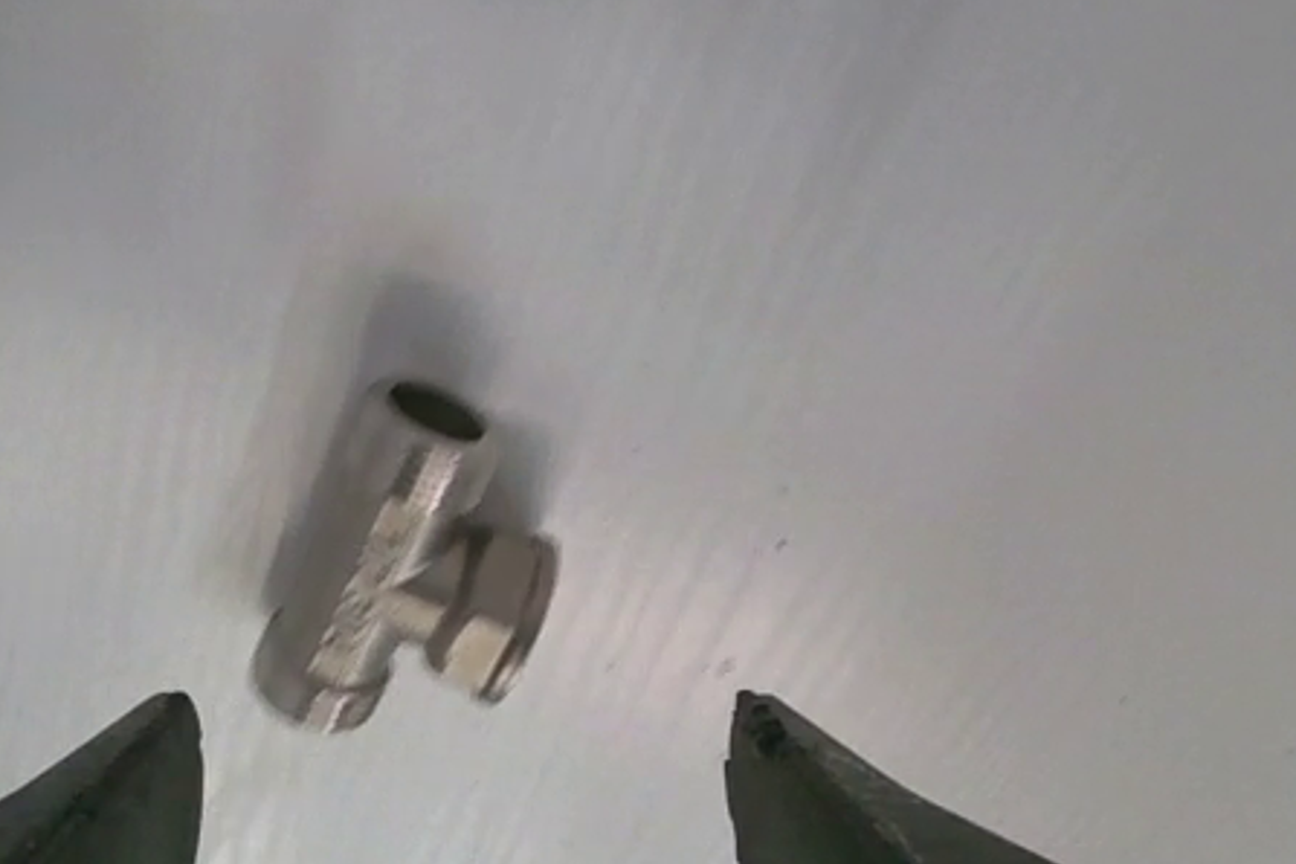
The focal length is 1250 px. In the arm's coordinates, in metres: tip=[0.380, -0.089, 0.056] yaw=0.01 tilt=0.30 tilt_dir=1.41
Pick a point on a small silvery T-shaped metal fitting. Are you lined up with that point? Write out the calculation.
Small silvery T-shaped metal fitting: at (407, 569)
Where the gripper would land: (451, 554)
Gap right in the image ≈ -0.006 m
Gap up in the image ≈ -0.002 m
Image right, in the arm's axes = (cos(yaw), sin(yaw)) = (cos(0.01), sin(0.01)) = (1.000, 0.010)
Image up, in the arm's axes = (-sin(yaw), cos(yaw)) = (-0.010, 1.000)
Move = gap right · image right + gap up · image up = -0.006 · (1.000, 0.010) + (-0.002) · (-0.010, 1.000) = (-0.006, -0.002) m
Target = tip + move = (0.380, -0.089) + (-0.006, -0.002) = (0.374, -0.091) m
Distance to move = √((-0.006)² + (-0.002)²) = 0.006 m
Lined up (within 0.02 m)? 0.006 < 0.02, so yes
